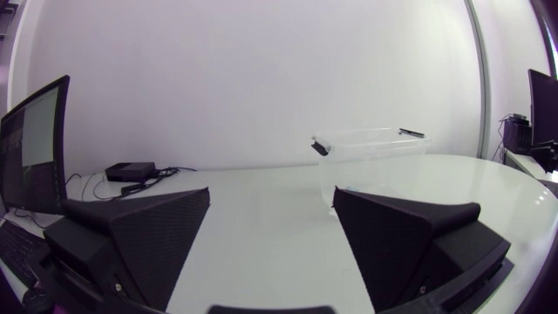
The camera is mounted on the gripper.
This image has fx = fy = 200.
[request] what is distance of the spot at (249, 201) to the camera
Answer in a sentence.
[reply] From where the picture was taken, the spot at (249, 201) is about 53.4 cm away.
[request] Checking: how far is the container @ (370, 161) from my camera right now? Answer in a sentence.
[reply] As far as I can tell, the container @ (370, 161) is 36.7 cm from the camera.
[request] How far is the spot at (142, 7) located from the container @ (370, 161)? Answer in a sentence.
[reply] In the real scene, the spot at (142, 7) and the container @ (370, 161) are separated by 111.3 cm, point to point.
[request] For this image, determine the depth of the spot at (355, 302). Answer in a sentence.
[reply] Looking through the camera, the spot at (355, 302) is about 19.0 cm away.
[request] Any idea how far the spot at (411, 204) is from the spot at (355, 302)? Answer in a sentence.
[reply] The Euclidean distance from the spot at (411, 204) to the spot at (355, 302) measures 24.4 cm.
